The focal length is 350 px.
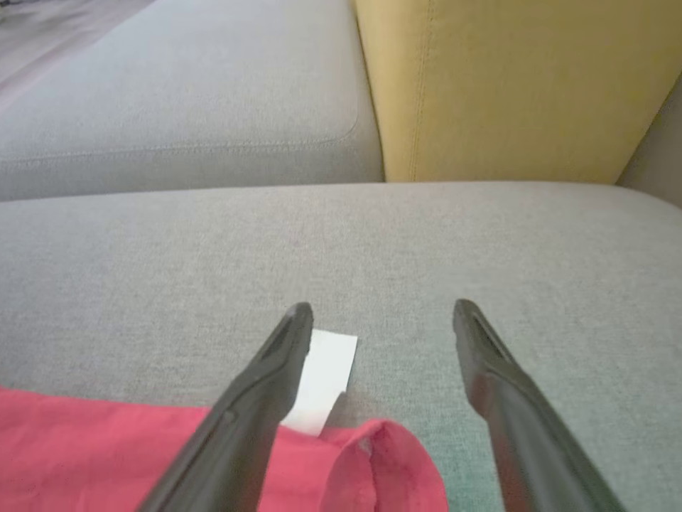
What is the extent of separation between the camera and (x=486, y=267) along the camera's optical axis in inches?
9.08

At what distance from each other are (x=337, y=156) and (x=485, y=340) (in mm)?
418

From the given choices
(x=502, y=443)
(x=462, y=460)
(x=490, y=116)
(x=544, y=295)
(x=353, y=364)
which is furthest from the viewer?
(x=490, y=116)

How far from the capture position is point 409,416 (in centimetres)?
16.0

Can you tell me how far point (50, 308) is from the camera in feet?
0.727

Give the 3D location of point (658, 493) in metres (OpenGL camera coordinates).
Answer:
(0.141, -0.105, -0.129)

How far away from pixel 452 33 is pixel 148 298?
1.090 ft

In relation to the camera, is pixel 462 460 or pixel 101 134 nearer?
pixel 462 460

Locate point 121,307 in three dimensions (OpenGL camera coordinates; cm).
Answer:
(-13.0, -3.1, -21.8)

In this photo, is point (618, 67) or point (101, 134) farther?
point (101, 134)

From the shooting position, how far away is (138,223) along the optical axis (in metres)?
0.289

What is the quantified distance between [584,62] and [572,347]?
0.975 feet

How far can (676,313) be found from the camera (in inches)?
7.79

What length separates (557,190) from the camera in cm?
32.4

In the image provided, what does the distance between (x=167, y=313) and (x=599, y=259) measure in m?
0.290

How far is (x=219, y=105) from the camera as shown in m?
0.486

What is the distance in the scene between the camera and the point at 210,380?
179 mm

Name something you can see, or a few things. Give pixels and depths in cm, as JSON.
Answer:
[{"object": "white label", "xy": [331, 363], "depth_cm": 18.2}]
